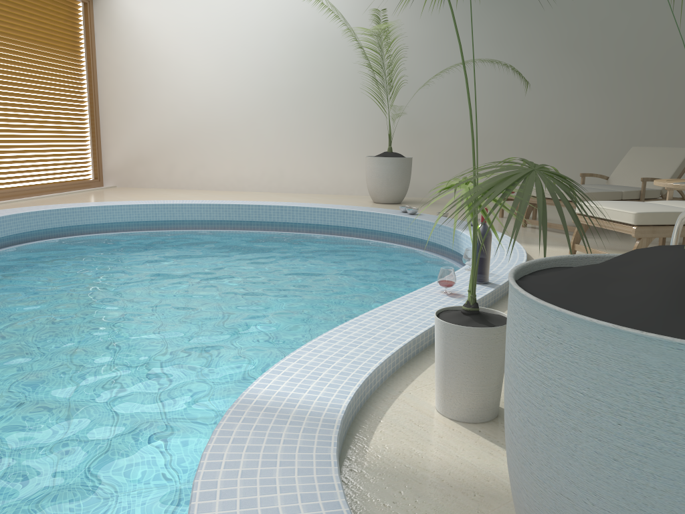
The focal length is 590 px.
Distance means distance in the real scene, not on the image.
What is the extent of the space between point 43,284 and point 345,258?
2.62 meters

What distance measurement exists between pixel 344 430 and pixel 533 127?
315 inches

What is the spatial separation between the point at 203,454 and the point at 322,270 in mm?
3729

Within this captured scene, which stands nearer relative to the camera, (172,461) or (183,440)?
(172,461)

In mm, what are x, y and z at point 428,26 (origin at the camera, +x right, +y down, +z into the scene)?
(1271, -3406, 8768)

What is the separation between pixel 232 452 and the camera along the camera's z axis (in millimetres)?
1544

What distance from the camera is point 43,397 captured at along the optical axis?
2608mm

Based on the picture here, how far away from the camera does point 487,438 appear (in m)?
1.81

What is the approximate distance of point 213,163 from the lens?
9637 mm

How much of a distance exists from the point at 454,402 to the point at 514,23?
8006 mm

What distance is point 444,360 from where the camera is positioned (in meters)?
1.90

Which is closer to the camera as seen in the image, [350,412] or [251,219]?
[350,412]

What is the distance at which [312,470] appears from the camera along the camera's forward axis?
4.82ft

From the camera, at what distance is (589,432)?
857 mm

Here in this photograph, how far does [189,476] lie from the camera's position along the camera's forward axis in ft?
6.65

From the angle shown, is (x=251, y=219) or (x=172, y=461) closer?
(x=172, y=461)

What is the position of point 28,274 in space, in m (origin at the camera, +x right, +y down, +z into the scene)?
(-2.56, 0.14, 4.83)

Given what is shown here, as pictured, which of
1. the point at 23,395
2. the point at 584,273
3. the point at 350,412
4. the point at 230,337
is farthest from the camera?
the point at 230,337

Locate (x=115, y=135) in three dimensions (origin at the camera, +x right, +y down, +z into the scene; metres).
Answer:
(-3.75, -2.00, 9.79)

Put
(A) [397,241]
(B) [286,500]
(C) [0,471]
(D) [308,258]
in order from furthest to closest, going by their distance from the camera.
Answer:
(A) [397,241] > (D) [308,258] > (C) [0,471] > (B) [286,500]

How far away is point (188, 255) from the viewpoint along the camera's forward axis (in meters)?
5.75

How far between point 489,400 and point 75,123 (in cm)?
937

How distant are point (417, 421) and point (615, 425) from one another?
1127 mm
